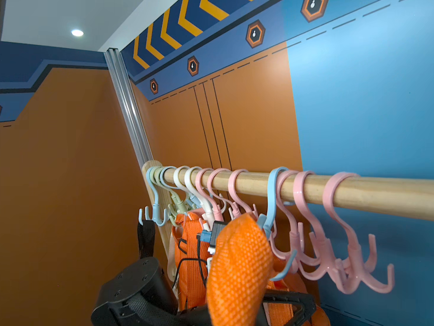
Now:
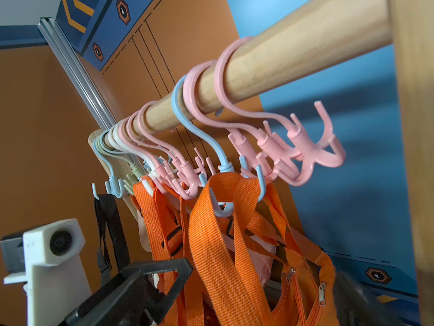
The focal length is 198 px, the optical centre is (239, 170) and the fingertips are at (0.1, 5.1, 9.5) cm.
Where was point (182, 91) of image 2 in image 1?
[284, 182]
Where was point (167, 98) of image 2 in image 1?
[265, 178]
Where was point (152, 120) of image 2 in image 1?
[242, 187]
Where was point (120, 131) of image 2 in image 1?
[197, 179]
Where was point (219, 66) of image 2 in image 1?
[332, 185]
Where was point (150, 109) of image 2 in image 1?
[242, 178]
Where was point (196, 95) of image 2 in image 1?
[303, 193]
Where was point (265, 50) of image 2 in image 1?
[383, 197]
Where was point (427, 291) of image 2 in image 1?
out of view
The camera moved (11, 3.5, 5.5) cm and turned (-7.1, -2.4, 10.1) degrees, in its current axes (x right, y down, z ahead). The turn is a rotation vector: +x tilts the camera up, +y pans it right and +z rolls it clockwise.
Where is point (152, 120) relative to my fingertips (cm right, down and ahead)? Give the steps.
In image 1: (242, 187)
Lens distortion: small
Corrected for the turn = (242, 187) rotated by (7.1, 2.4, -10.1) degrees = (251, 161)
Disparity in x = 251 - 152 = 99 px
Pixels from centre = 251 - 239 = 12 px
Depth = (focal length * move right - pixels from centre * move ahead) / disparity = (198 * 11 - 12 * 5.5) / 99 = (2178 - 66) / 99 = 2112 / 99 = 21.3 cm
Right of the camera ~ -9.4 cm
Down from the camera ~ -5.0 cm
From the fingertips = (right, down, depth) - fingertips = (-9.4, -5.0, 21.3) - (0.1, 5.1, 9.5) = (-9.5, -10.1, 11.8) cm
Would the fingertips close on that exact spot? no
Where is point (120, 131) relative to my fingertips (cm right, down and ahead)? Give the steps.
In image 1: (197, 179)
Lens distortion: small
Corrected for the turn = (197, 179) rotated by (7.1, 2.4, -10.1) degrees = (206, 161)
Disparity in x = 206 - 120 = 86 px
Pixels from centre = 206 - 239 = -33 px
Depth = (focal length * move right - pixels from centre * move ahead) / disparity = (198 * 11 - (-33) * 5.5) / 86 = (2178 - (-181.5)) / 86 = 2359.5 / 86 = 27.4 cm
Right of the camera ~ -16.5 cm
Down from the camera ~ -5.0 cm
From the fingertips = (right, down, depth) - fingertips = (-16.5, -5.0, 27.4) - (0.1, 5.1, 9.5) = (-16.6, -10.1, 17.9) cm
Would the fingertips close on that exact spot? no
